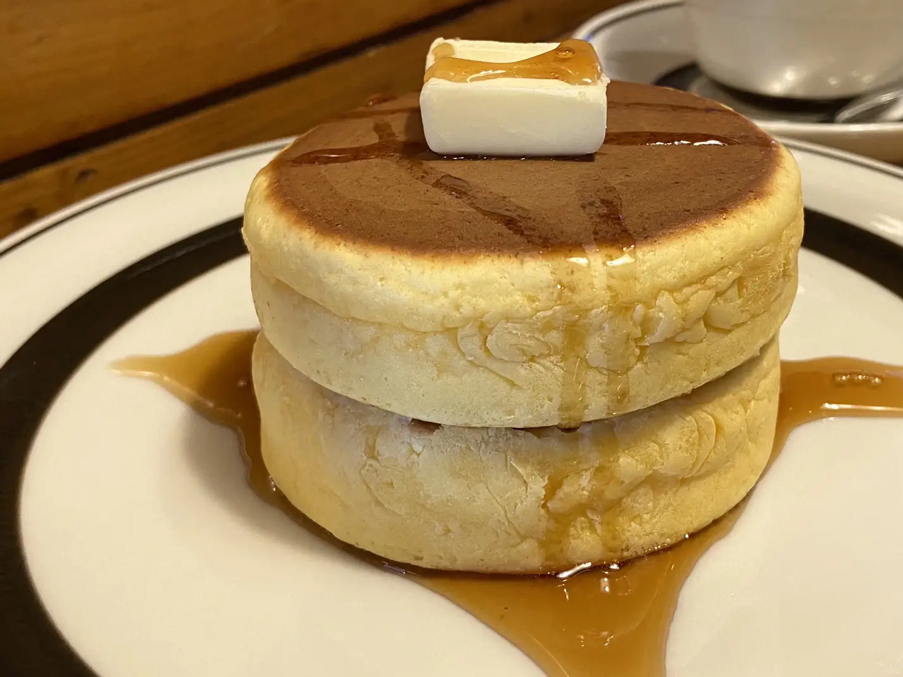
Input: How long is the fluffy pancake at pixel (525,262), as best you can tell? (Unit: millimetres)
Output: Somewhere around 102 millimetres.
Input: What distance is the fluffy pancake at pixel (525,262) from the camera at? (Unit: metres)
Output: 0.271 metres, roughly.
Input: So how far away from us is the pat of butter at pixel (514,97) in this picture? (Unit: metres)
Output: Depth: 0.299 metres.
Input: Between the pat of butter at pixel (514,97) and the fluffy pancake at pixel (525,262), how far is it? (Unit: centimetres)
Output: Around 4.4 centimetres.
